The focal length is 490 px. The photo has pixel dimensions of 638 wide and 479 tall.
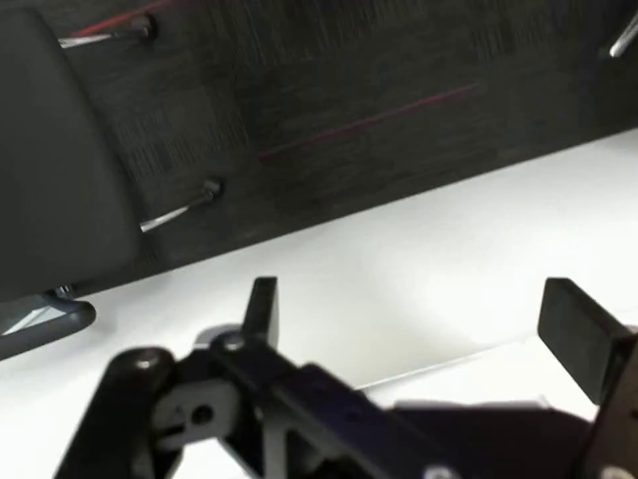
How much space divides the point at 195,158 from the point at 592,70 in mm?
1047

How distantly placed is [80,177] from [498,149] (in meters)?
0.991

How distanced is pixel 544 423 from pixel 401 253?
0.805m

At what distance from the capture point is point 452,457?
2.95 inches

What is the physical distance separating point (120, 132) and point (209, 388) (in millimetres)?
1386

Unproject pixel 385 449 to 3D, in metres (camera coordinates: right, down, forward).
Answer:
(0.010, 0.032, 0.075)

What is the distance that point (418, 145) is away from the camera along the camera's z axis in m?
1.288

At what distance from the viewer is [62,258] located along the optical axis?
936mm

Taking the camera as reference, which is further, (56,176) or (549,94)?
(549,94)

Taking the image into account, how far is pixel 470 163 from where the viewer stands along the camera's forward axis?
1292 millimetres

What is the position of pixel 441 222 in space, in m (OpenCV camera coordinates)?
(0.249, -0.034, 0.992)

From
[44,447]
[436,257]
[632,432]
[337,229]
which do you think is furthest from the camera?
[337,229]

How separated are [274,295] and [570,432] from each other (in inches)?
3.19

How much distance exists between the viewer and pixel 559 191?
94.9cm

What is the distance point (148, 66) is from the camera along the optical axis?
1287mm

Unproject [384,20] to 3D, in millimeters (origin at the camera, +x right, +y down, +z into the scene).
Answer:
(162, -541, 1211)

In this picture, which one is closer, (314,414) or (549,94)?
(314,414)

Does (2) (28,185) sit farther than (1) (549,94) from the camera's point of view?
No

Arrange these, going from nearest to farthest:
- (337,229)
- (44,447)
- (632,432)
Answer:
(632,432)
(44,447)
(337,229)

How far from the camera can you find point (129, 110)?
1330 mm

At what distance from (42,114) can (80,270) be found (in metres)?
0.293

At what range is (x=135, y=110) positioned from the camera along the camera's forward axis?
4.355 feet

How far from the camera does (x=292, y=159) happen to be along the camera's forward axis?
1.323 metres
